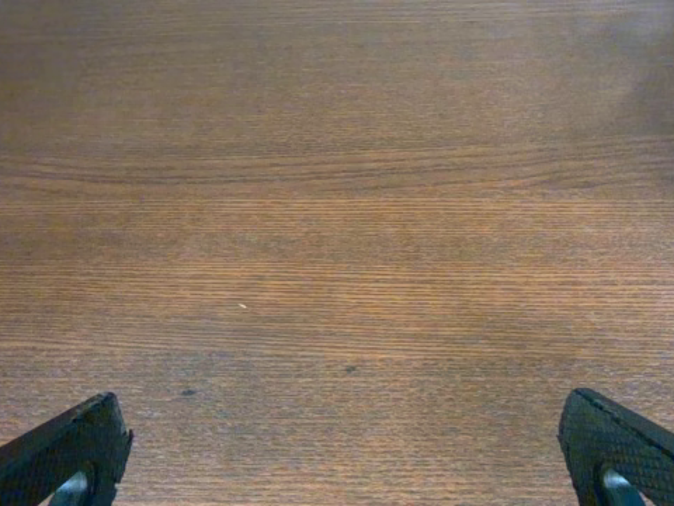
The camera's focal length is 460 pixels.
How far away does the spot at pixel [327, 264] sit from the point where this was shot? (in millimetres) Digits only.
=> 242
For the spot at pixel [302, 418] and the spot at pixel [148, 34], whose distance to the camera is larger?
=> spot at pixel [148, 34]
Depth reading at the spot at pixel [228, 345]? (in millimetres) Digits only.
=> 223
